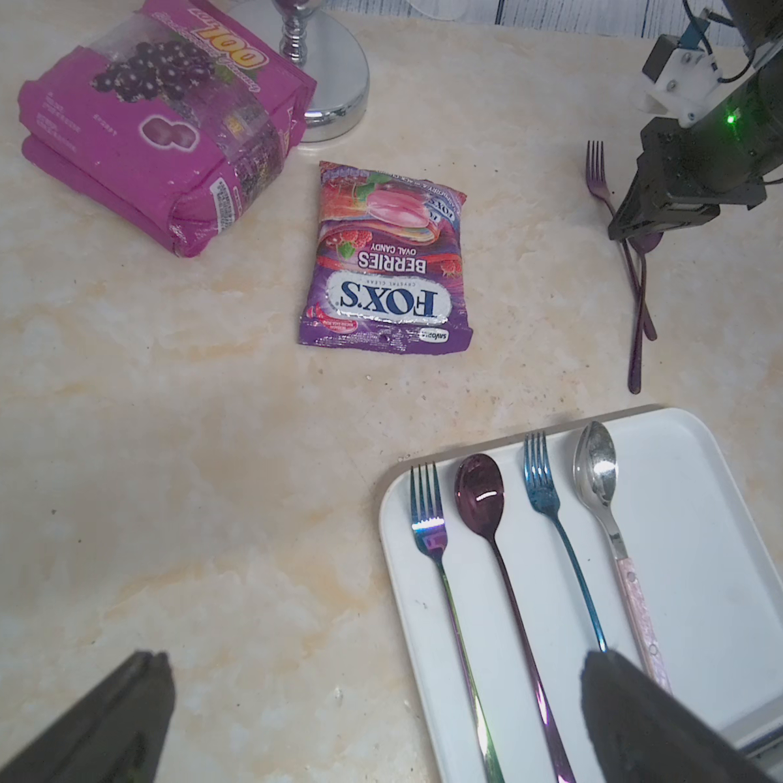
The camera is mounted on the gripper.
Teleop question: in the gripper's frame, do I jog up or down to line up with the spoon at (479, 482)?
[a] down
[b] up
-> [a]
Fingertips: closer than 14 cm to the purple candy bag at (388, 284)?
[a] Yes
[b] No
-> [b]
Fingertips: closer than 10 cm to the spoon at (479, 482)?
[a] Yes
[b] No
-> [b]
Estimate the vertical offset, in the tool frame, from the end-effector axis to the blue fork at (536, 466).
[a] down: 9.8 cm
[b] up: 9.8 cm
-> [a]
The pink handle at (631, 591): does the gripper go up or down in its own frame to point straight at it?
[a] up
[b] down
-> [b]
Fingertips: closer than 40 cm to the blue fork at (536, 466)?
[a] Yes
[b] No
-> [a]
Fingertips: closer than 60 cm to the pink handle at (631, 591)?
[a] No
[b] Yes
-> [b]
